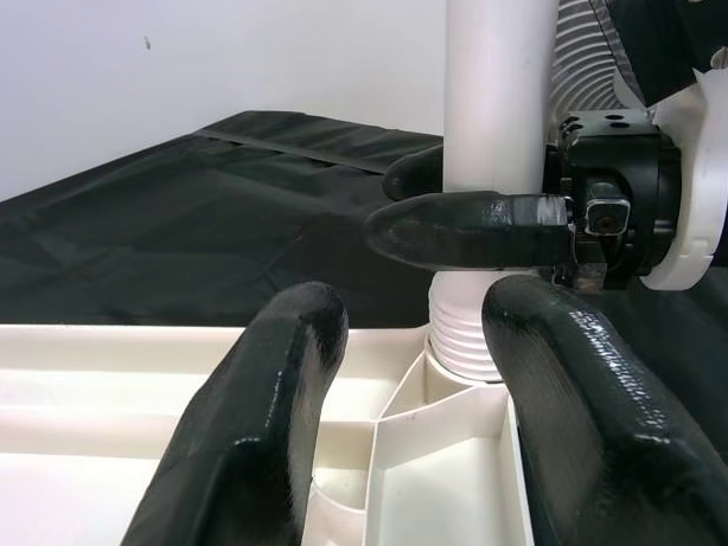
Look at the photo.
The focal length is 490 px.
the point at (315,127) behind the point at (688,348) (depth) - 14.7 in.
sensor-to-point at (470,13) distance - 6.1 in.
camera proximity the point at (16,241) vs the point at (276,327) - The point at (276,327).
